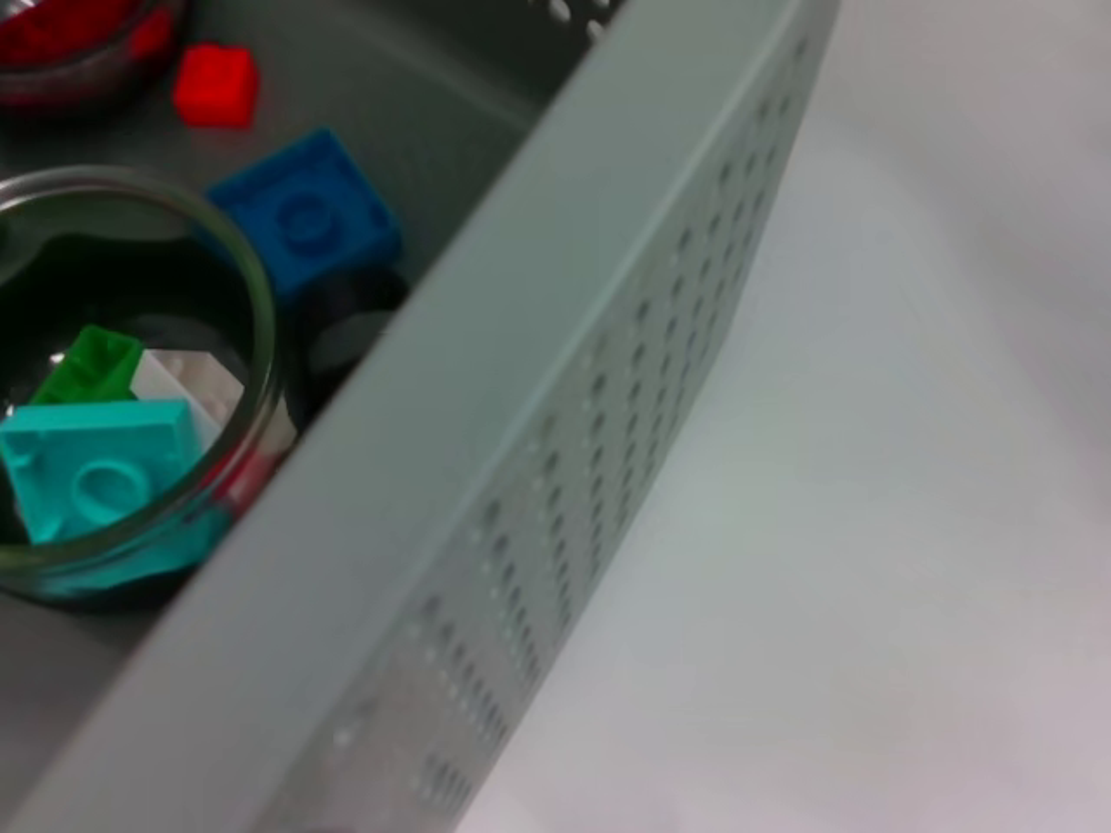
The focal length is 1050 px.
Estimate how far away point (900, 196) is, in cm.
25.0
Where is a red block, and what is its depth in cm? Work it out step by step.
Location: (217, 78)
Endpoints: (176, 84), (257, 87)
Size in pixels = sqrt((257 - 176)**2 + (87 - 84)**2) = 81 px
Actual size ~ 1.8 cm
Depth = focal length * actual size / size in pixels = 1050 * 1.8 / 81 = 23.3 cm
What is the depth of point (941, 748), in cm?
20.3
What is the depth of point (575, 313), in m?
0.06
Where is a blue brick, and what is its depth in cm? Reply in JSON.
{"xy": [309, 212], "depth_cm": 23.0}
